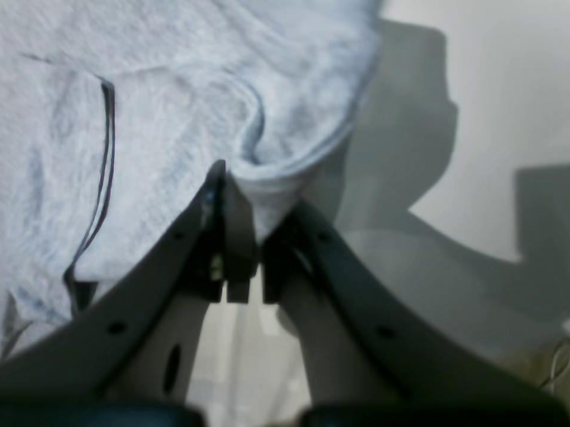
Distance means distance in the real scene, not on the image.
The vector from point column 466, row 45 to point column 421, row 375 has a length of 111 mm.
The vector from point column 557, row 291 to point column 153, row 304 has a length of 135 mm.
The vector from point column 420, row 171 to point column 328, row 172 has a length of 35 mm.
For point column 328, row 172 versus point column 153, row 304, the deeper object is point column 328, row 172.
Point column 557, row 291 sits 123 mm from the camera.
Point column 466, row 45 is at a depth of 115 mm.
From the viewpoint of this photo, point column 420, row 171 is 130 mm away.
